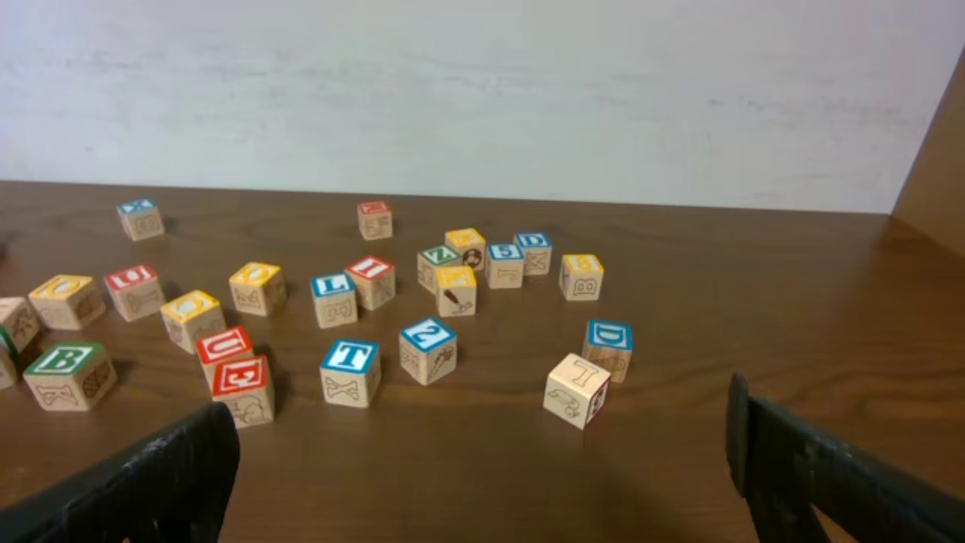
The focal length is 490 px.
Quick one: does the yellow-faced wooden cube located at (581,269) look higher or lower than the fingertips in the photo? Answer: The yellow-faced wooden cube located at (581,269) is higher in the photo.
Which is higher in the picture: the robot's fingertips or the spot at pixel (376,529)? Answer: In the picture, the robot's fingertips appear higher than the spot at pixel (376,529).
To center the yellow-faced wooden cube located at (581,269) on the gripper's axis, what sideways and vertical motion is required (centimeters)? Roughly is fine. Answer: Move 9 cm to the right and 11 cm down.
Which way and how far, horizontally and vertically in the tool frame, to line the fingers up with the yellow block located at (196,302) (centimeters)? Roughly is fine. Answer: Aligning the claw with the yellow block located at (196,302) in gripper coordinates takes 21 cm to the left and 10 cm down.
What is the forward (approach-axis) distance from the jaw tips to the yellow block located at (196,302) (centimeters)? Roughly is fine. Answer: 24 cm forward.
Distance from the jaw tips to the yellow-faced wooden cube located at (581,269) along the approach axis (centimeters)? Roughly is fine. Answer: 32 cm more.
